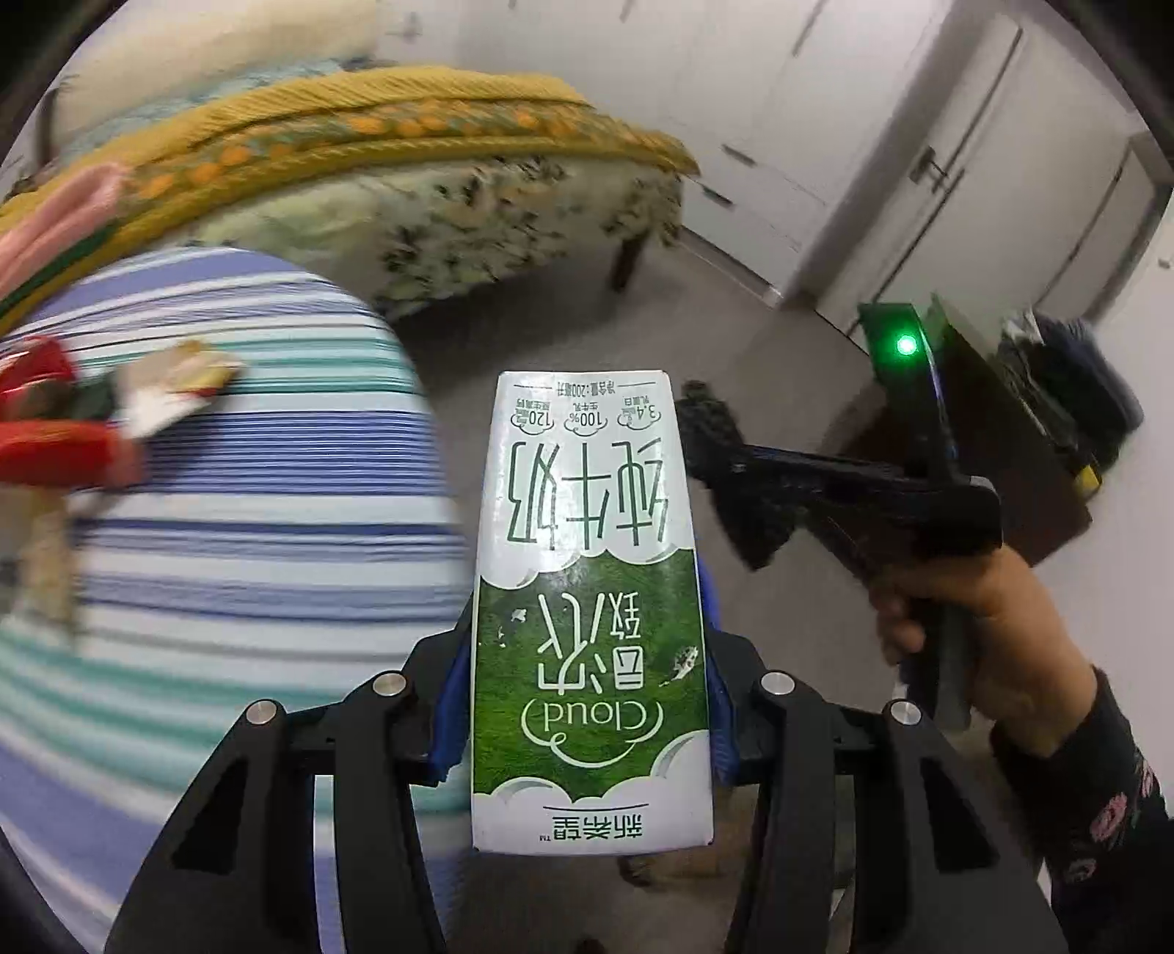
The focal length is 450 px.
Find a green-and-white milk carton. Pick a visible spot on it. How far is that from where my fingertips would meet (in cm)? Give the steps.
Where the fingertips would meet: at (585, 607), depth ≈ 13.1 cm
Green-and-white milk carton: at (588, 650), depth ≈ 9.3 cm
Ahead = object depth − fingertip depth = 9.3 − 13.1 = -3.8 cm
Right of the fingertips ≈ 0.1 cm
Down from the fingertips ≈ 0.0 cm
Distance = √(ahead² + right² + down²) = √((-3.8)² + 0.1² + 0.0²) = 3.8 cm
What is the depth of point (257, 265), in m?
0.256
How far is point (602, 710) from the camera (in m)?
0.087
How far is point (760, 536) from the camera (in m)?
0.246
